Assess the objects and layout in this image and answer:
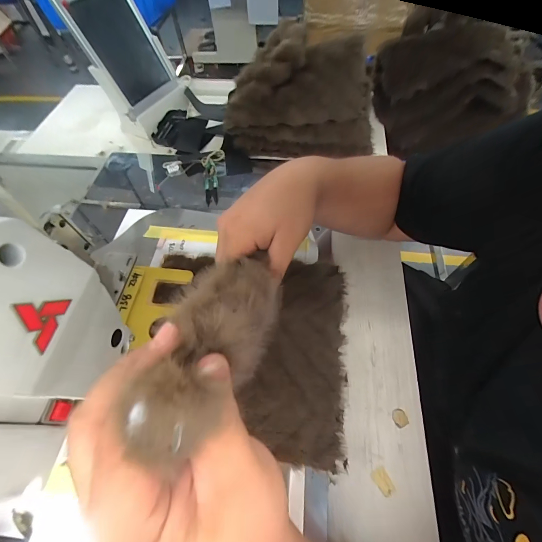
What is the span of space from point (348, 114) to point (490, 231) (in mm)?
324

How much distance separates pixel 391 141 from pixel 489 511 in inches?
24.05

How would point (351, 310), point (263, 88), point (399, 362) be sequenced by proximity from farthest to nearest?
point (263, 88)
point (351, 310)
point (399, 362)

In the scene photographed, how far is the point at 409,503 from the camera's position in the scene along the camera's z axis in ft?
0.99

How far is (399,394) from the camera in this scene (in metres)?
0.36

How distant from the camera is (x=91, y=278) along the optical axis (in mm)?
222

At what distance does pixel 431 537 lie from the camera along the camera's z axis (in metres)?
0.29

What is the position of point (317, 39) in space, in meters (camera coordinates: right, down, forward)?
(0.233, -1.155, 1.409)

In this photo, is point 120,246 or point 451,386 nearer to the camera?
point 451,386

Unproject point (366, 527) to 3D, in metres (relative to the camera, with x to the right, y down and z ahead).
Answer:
(0.099, 0.266, 0.293)

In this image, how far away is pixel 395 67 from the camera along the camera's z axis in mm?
567

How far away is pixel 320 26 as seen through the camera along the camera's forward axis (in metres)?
1.33

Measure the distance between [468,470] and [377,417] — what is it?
0.11 m

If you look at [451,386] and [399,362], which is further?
[399,362]

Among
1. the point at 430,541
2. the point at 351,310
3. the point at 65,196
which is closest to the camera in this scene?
the point at 430,541

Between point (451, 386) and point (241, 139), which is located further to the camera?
point (241, 139)

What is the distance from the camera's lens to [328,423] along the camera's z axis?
311 millimetres

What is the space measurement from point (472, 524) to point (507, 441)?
0.09 m

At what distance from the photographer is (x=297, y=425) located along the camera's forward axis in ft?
1.01

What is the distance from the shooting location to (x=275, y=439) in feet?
1.00

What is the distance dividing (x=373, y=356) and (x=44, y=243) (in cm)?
37.4

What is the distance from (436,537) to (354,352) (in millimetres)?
196

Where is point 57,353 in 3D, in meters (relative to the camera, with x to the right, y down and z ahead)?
(-0.150, 0.058, 0.198)
